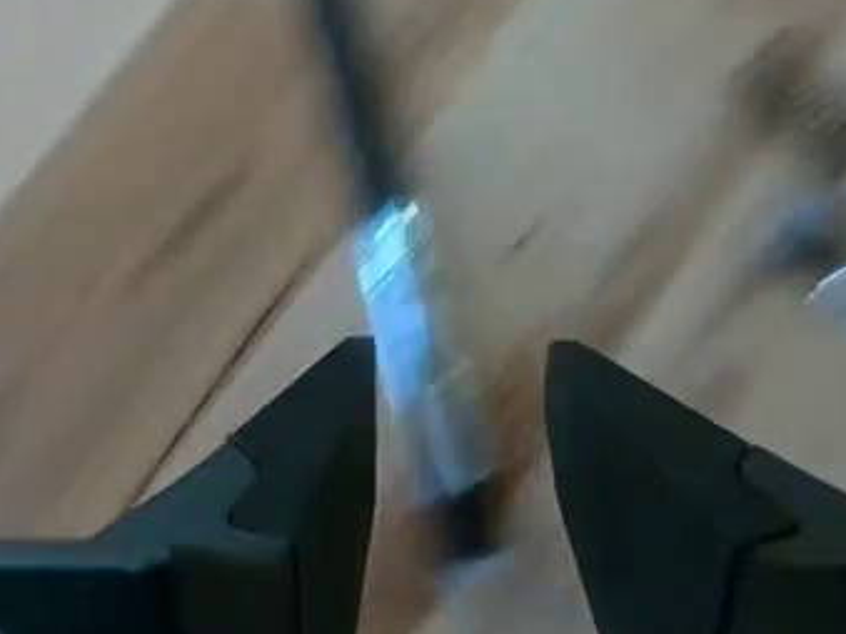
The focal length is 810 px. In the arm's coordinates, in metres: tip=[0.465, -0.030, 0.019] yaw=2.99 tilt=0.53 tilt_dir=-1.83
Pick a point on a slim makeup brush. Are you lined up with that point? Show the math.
Slim makeup brush: pixel (390, 298)
Where the gripper would land: (464, 385)
Error right in the picture ≈ -0.011 m
Error up in the picture ≈ 0.012 m
Picture right, in the arm's axes = (cos(yaw), sin(yaw)) = (cos(2.99), sin(2.99)) = (-0.989, 0.151)
Picture up, in the arm's axes = (-sin(yaw), cos(yaw)) = (-0.151, -0.989)
Move = error right × picture right + error up × picture up = -0.011 × (-0.989, 0.151) + 0.012 × (-0.151, -0.989) = (0.009, -0.014) m
Goal = tip + move = (0.465, -0.030) + (0.009, -0.014) = (0.474, -0.044) m
Distance to move = √(0.009² + (-0.014)²) = 0.017 m
Lined up (within 0.02 m)? 0.017 < 0.02, so yes
